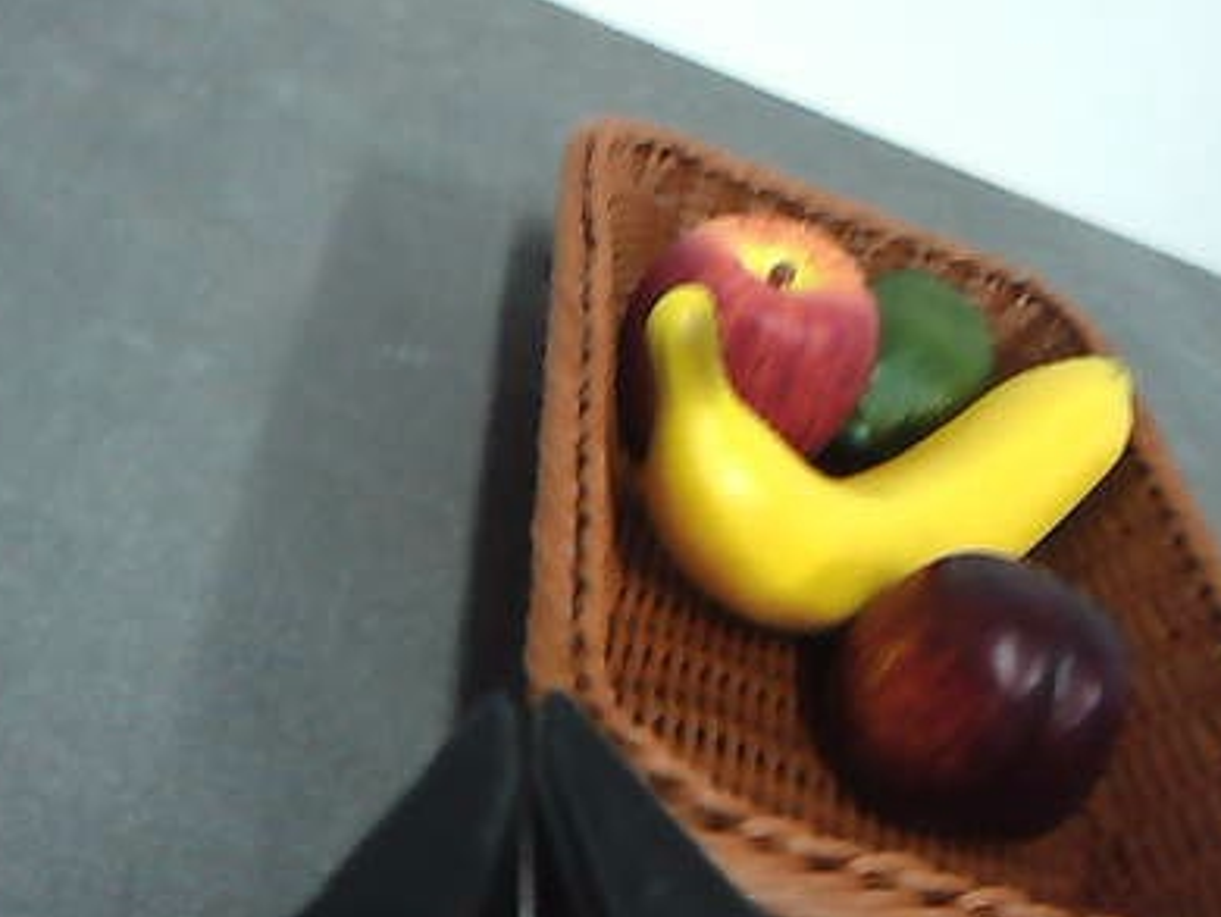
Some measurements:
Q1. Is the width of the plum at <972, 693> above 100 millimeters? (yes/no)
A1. no

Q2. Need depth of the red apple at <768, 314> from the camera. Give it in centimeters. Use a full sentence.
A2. From the viewpoint of this photo, the red apple at <768, 314> is 37.0 centimeters away.

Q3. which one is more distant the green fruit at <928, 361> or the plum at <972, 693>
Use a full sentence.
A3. Between the green fruit at <928, 361> and the plum at <972, 693>, the one lying at greater depth is the green fruit.

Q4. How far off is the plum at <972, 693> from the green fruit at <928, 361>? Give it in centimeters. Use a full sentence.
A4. The estimated distance from the plum at <972, 693> to the green fruit at <928, 361> is 13.9 centimeters.

